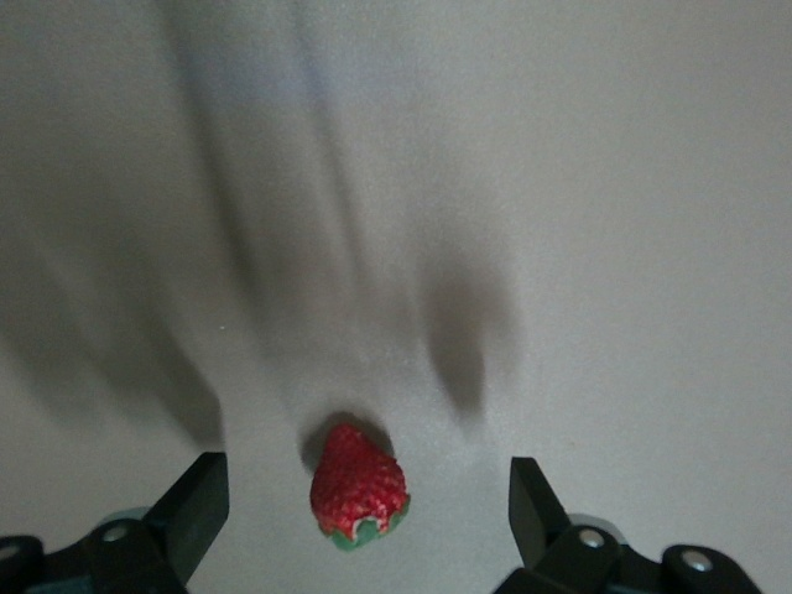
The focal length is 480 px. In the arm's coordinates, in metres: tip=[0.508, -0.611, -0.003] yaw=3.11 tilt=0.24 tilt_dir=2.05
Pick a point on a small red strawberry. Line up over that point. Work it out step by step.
Small red strawberry: pixel (359, 489)
Going straight down, the gripper lands at: (369, 483)
Offset right in the picture: about -0.004 m
Offset up in the picture: about 0.014 m
Picture right, in the arm's axes = (cos(yaw), sin(yaw)) = (cos(3.11), sin(3.11)) = (-1.000, 0.032)
Picture up, in the arm's axes = (-sin(yaw), cos(yaw)) = (-0.032, -1.000)
Move = offset right * picture right + offset up * picture up = -0.004 * (-1.000, 0.032) + 0.014 * (-0.032, -1.000) = (0.004, -0.014) m
Goal = tip + move = (0.508, -0.611) + (0.004, -0.014) = (0.512, -0.625) m
Distance to move = sqrt(0.004^2 + (-0.014)^2) = 0.015 m
Already lined up (within 0.02 m)? 0.015 < 0.02, so yes
